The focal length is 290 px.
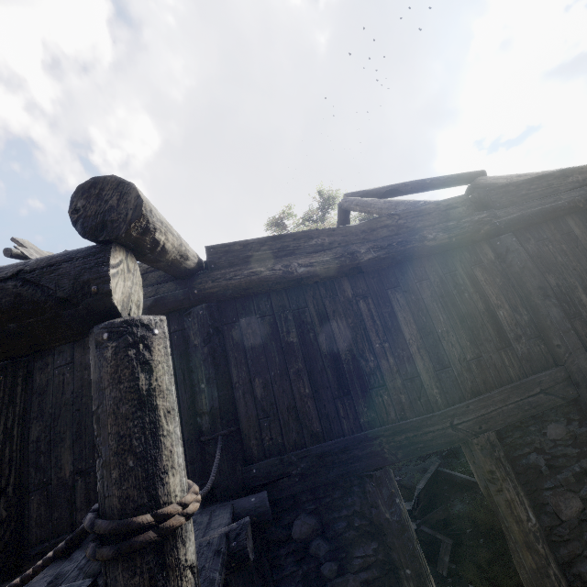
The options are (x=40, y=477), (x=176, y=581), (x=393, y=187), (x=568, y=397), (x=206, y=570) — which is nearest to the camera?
(x=176, y=581)

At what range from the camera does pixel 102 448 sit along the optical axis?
4.76ft

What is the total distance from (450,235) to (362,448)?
3327 millimetres

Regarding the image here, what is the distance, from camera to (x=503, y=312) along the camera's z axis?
13.9ft

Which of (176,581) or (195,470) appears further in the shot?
(195,470)

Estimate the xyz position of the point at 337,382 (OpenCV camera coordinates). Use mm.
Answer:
(564, 1146, 3801)

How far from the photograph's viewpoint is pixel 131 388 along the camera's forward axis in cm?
151

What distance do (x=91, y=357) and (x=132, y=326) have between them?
11.1 inches

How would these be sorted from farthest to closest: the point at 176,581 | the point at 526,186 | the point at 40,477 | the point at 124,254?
the point at 526,186 → the point at 40,477 → the point at 124,254 → the point at 176,581

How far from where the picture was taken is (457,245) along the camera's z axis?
4.54 m

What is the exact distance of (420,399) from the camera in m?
3.80

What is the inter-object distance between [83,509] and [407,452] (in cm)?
372

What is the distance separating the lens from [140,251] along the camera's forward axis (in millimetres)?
2150

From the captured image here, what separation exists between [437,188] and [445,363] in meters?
8.52

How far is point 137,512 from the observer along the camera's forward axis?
4.45ft

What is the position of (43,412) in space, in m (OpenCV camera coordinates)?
(-2.92, 1.39, 3.43)

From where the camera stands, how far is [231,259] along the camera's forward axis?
13.6ft

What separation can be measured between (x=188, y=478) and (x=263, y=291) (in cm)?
239

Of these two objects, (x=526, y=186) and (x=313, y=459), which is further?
(x=526, y=186)

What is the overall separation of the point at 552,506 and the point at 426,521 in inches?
85.0

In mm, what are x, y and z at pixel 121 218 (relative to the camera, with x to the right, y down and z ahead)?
(-1023, -444, 1745)

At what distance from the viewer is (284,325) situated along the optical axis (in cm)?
391

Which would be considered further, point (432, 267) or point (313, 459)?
point (432, 267)
